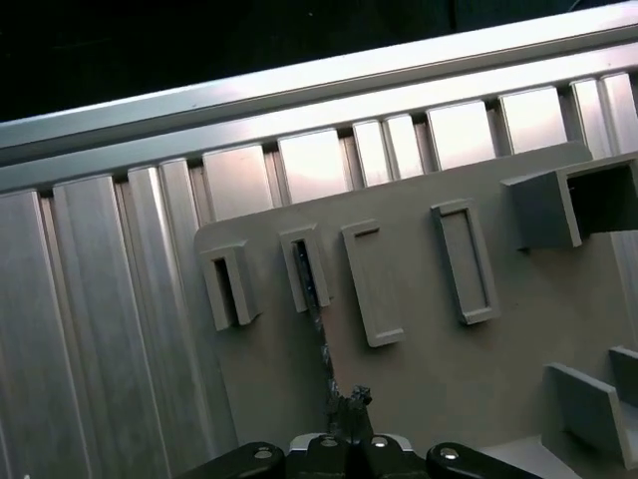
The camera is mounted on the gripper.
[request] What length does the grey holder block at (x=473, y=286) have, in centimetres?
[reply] 5.8 centimetres
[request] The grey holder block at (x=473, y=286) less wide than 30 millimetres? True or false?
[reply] true
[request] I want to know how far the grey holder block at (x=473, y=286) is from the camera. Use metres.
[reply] 0.189 metres
